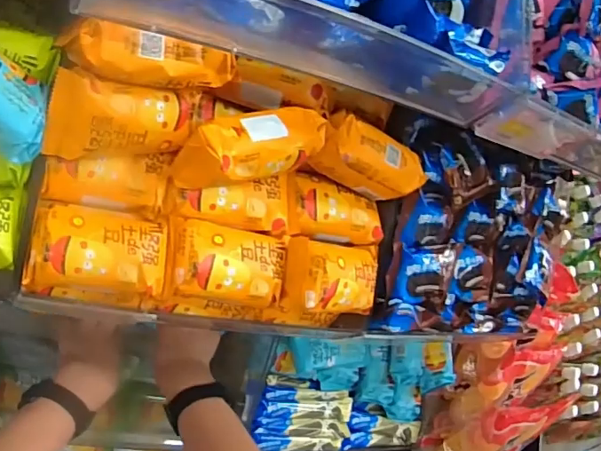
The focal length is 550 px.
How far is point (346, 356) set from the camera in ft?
2.131

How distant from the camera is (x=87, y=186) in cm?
35.2

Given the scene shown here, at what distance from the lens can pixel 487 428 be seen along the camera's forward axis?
0.681 metres

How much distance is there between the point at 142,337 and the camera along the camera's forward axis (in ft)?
2.218

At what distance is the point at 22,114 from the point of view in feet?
0.942

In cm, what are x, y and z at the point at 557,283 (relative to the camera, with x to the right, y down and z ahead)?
(38.9, 9.3, 74.4)

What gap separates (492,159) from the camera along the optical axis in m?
0.515

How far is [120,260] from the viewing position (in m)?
0.352

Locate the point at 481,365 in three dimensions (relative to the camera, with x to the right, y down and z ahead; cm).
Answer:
(27.4, 19.9, 74.8)

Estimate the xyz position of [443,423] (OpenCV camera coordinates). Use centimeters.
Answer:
(23.3, 28.9, 76.8)

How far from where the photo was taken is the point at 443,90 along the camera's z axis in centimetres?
36.3

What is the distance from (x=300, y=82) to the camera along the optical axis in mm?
393
